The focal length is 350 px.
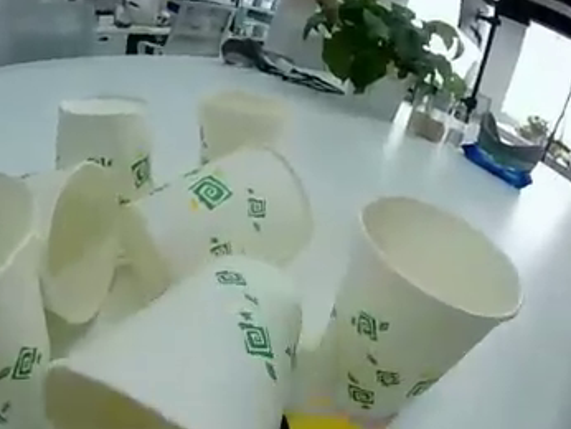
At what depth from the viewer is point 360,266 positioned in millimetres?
114

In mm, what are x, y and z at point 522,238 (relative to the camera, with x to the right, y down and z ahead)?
(324, 24, 396)

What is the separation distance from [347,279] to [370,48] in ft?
2.27

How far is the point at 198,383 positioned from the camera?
6.9cm

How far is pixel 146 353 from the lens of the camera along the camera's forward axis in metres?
0.07

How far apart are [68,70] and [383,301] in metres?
0.83

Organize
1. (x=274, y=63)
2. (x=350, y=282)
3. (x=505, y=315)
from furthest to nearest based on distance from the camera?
(x=274, y=63) → (x=350, y=282) → (x=505, y=315)

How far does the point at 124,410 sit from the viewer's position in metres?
0.11

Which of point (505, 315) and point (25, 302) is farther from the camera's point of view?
point (505, 315)

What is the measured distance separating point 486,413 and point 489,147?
0.67 m

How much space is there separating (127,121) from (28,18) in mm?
924

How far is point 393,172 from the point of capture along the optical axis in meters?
0.45

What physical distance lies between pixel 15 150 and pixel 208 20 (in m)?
2.26

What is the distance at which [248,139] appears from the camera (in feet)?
0.70

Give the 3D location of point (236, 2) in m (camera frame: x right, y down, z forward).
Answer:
(-0.582, -2.781, 3.920)

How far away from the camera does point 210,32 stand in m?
2.17

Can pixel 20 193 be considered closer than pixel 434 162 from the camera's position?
Yes

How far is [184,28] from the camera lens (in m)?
2.04

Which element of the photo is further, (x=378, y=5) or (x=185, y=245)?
(x=378, y=5)

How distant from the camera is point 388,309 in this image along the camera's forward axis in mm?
103

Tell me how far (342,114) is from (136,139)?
57.8cm

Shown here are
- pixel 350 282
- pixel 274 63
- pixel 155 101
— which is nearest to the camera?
pixel 350 282

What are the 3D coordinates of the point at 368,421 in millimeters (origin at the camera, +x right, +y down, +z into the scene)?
(40, 94, 137)
